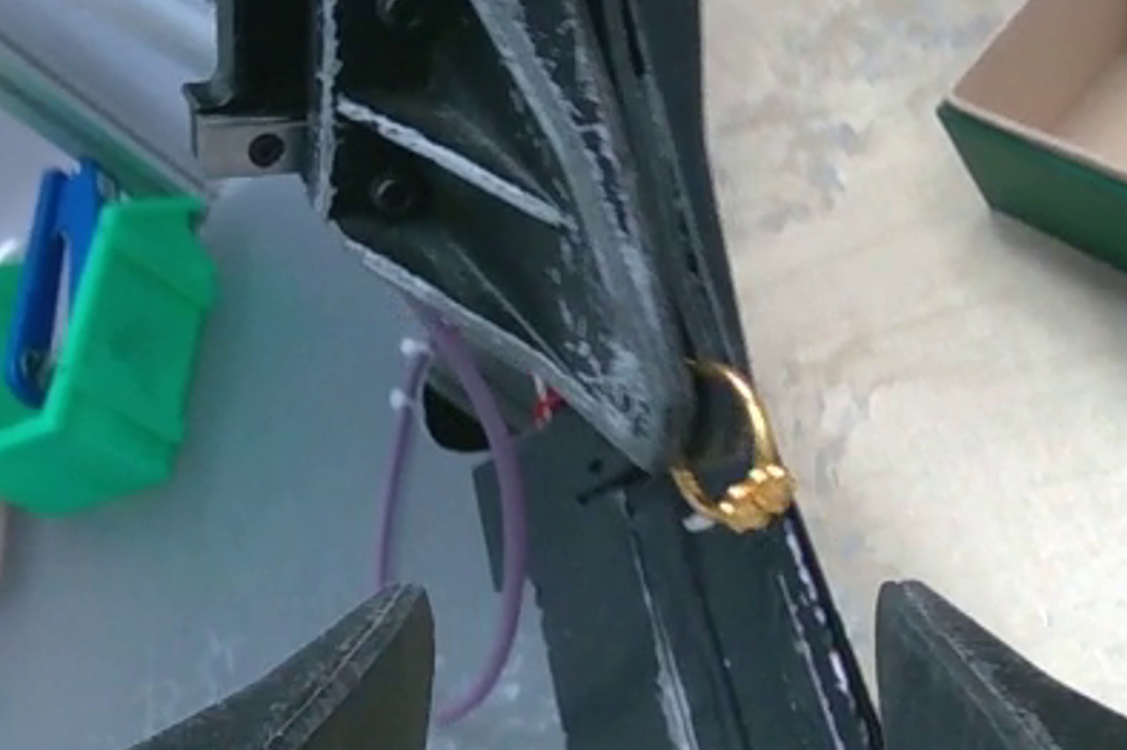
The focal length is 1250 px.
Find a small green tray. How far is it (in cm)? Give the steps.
Position in the image: (72, 453)
Endpoints: (31, 511), (122, 200)
Apparent size = sqrt((122 - 31)^2 + (511 - 200)^2) = 324 px
Real size: about 17.9 cm
Depth = focal length * real size / apparent size = 1250 * 17.9 / 324 = 69.1 cm
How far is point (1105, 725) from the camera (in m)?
0.097
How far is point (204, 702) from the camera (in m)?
0.581
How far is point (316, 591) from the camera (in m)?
0.570
